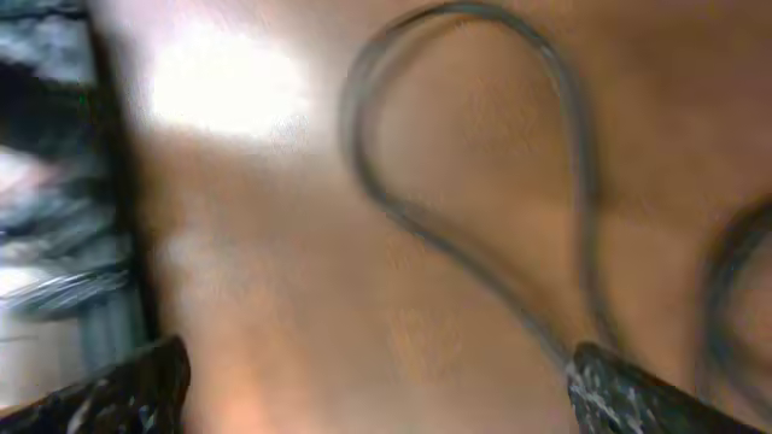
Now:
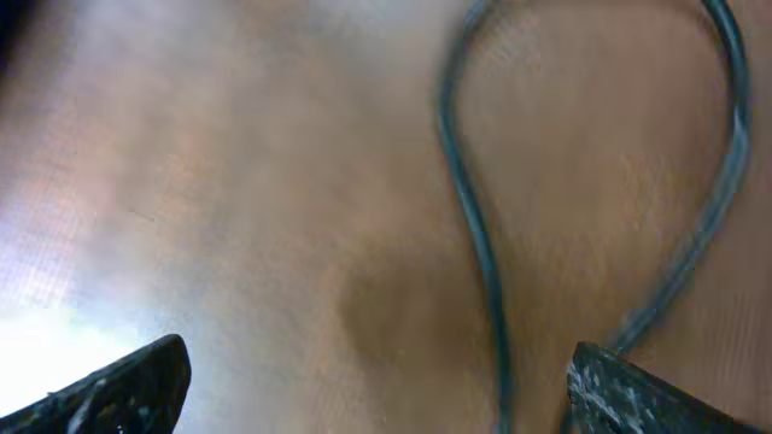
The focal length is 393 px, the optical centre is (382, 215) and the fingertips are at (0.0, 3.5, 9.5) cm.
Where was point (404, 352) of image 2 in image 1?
[466, 348]
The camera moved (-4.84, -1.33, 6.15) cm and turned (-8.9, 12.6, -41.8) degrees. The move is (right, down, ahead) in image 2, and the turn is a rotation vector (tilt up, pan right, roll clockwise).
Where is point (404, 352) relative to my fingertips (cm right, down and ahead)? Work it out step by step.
In image 1: (466, 348)
Lens distortion: small
With the camera's turn undone = (466, 348) rotated by (8.9, -12.6, 41.8) degrees = (300, 279)
Parallax in x = 300 − 404 = -104 px
Pixels from centre = 300 − 382 = -82 px
Depth = (focal length × move right − pixels from centre × move ahead) / parallax = (393 × (-4.84) − (-82) × 6.15) / (-104) = (-1902.12 − (-504.3)) / (-104) = -1397.82 / (-104) = 13.4 cm
Right of the camera = (x − centre x) × depth / focal length = (404 − 382) × 13.4 / 393 = 0.8 cm
Down from the camera = (y − centre y) × depth / focal length = (352 − 215) × 13.4 / 393 = 4.7 cm
Offset = (right, down, depth) − fingertips = (0.8, 4.7, 13.4) − (0.0, 3.5, 9.5) = (0.8, 1.2, 3.9) cm
Between the fingers? no
